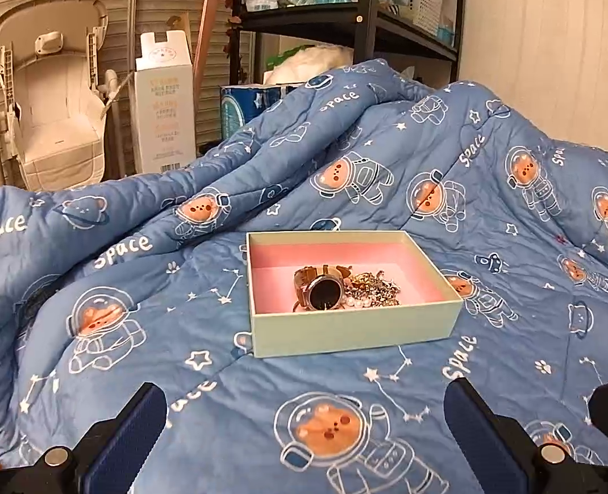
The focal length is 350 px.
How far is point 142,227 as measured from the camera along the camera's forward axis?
40.7 centimetres

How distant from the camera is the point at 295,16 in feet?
2.677

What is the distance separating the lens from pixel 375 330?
0.990ft

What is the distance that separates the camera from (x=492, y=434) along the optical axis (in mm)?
72

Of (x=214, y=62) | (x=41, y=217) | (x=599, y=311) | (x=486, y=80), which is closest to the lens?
(x=41, y=217)

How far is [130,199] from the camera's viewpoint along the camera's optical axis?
15.17 inches

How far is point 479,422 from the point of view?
0.079 metres

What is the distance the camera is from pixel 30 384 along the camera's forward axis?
0.771 feet

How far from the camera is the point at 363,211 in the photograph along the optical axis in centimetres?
49.6

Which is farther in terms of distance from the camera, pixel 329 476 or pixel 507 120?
pixel 507 120

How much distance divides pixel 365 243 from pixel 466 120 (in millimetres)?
286

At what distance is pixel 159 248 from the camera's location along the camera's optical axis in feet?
1.296

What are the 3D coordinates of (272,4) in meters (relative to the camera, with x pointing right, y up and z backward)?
(-0.095, 0.744, -0.873)

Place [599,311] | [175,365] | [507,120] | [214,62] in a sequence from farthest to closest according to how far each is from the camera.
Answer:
[214,62], [507,120], [599,311], [175,365]

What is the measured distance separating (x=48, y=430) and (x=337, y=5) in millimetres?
972

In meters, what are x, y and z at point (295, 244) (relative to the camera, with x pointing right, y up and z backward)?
(-0.010, 0.003, -0.416)

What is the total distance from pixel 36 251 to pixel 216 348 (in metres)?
0.221

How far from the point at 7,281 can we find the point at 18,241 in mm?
44

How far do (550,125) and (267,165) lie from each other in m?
1.271

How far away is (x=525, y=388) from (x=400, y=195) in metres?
0.323

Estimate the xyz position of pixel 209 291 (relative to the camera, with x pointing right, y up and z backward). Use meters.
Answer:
(-0.101, -0.047, -0.362)

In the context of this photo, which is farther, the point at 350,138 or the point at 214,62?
the point at 214,62

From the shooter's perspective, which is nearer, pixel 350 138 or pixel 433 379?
pixel 433 379
